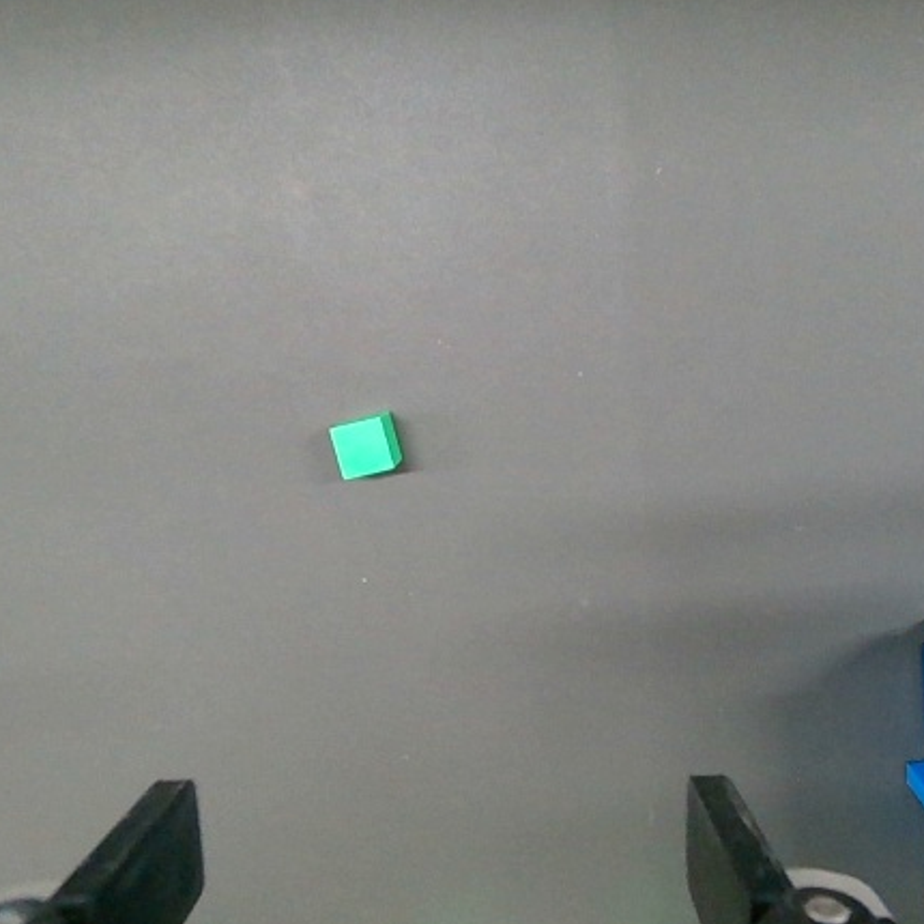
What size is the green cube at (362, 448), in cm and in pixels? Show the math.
Real span ≈ 4.5 cm
Opposite edges: (336, 456), (400, 438)
Span in the image = √((400 - 336)² + (456 - 438)²) = 66 px
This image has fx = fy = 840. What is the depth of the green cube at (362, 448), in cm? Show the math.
Distance from the camera = focal length × real span / span in the image = 840 × 4.5 / 66 = 57.3 cm
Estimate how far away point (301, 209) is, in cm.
54.7
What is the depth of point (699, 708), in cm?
61.9
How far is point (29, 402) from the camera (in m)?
0.591
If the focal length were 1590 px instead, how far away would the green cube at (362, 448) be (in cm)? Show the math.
Distance from the camera = focal length × real span / span in the image = 1590 × 4.5 / 66 = 108.4 cm
